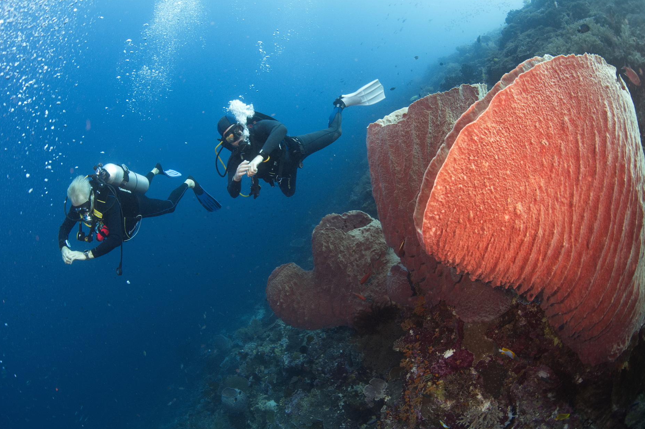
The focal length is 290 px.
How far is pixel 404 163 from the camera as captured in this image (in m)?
2.44

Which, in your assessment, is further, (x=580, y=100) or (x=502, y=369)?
(x=502, y=369)

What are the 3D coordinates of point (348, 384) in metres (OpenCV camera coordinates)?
(0.37, 2.53, 4.28)

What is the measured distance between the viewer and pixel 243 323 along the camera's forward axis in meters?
15.5

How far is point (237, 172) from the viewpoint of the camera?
4.02m

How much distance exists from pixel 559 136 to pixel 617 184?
0.51 meters

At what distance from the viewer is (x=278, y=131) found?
15.1 ft

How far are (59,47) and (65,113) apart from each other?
14225 millimetres

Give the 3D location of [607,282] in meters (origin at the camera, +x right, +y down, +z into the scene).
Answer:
(1.63, 0.39, 1.69)

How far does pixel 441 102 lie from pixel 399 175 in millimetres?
680

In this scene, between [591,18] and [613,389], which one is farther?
[591,18]

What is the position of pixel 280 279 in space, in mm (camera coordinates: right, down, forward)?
(-617, 949, 4154)

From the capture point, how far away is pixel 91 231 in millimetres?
5139

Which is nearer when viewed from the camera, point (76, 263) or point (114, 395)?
point (114, 395)

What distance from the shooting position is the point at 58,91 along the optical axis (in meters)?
44.8

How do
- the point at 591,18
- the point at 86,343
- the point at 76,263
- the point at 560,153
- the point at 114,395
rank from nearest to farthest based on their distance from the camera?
the point at 560,153 → the point at 591,18 → the point at 114,395 → the point at 86,343 → the point at 76,263

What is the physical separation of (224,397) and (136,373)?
2068cm

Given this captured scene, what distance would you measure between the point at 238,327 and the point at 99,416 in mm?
13855

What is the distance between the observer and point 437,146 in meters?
2.35

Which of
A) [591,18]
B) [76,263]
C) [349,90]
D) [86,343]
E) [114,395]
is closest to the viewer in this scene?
[591,18]

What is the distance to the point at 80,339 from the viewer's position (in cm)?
3169

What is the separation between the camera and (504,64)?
7432 mm

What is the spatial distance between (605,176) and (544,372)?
144 centimetres
